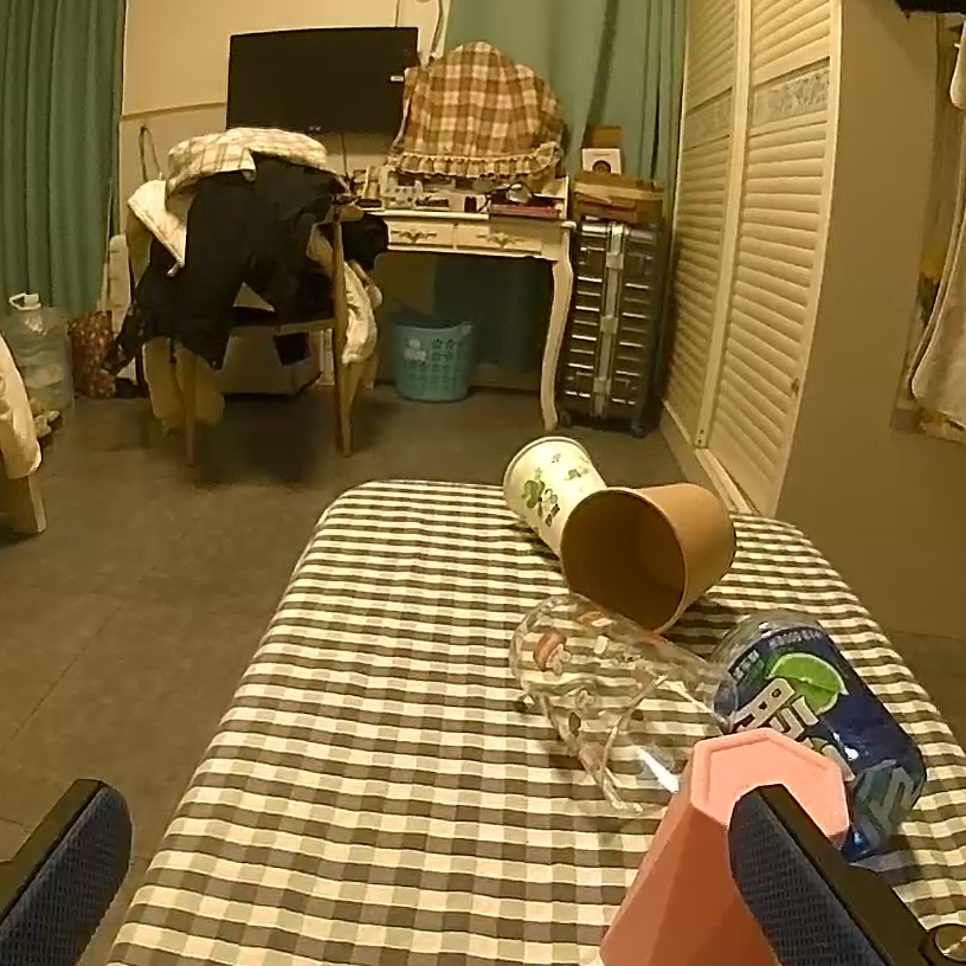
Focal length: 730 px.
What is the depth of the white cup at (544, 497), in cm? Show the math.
Real size ≈ 6.5 cm
Edges: (522, 520), (587, 455)
Apparent size = √((587 − 522)² + (520 − 455)²) = 92 px
Depth = focal length × real size ÷ apparent size = 730 × 6.5 ÷ 92 = 51.6 cm
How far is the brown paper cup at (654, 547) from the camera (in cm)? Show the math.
Real size ≈ 9.5 cm
Edges: (575, 506), (717, 580)
Apparent size = √((717 − 575)² + (580 − 506)²) = 160 px
Depth = focal length × real size ÷ apparent size = 730 × 9.5 ÷ 160 = 43.3 cm
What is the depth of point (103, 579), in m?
1.44
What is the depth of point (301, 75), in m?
2.25
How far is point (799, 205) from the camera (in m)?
1.25
